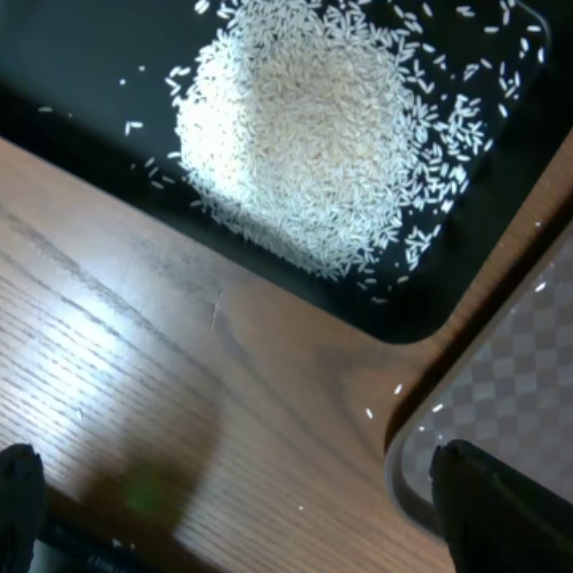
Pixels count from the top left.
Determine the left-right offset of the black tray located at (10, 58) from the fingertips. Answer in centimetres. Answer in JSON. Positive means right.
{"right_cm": -10.8}
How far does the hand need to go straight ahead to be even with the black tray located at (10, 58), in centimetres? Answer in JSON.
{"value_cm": 20.1}
